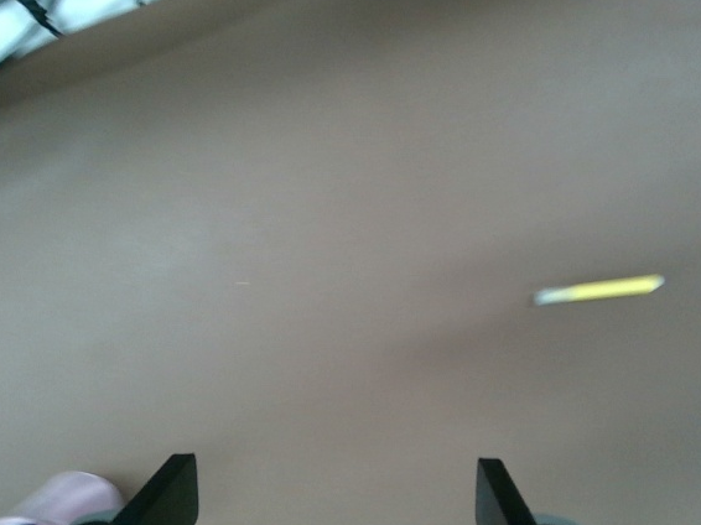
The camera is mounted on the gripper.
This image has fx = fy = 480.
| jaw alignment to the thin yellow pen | right: 26.4 cm, up: 1.9 cm |
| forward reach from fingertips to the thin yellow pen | 36.3 cm |
